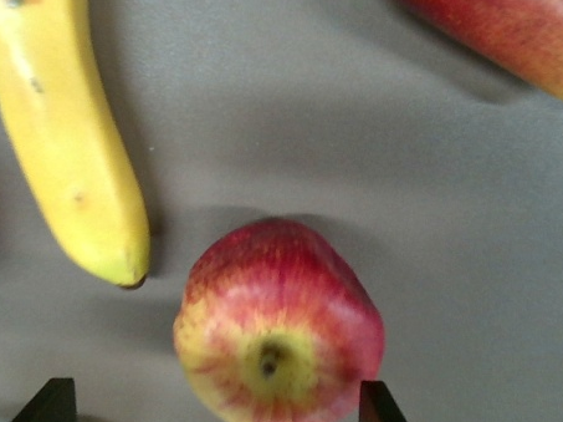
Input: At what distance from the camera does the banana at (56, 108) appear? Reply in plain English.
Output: The depth is 15.1cm.
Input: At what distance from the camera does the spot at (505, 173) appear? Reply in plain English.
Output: The depth is 20.0cm.
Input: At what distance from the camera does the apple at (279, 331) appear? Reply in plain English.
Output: The depth is 14.4cm.
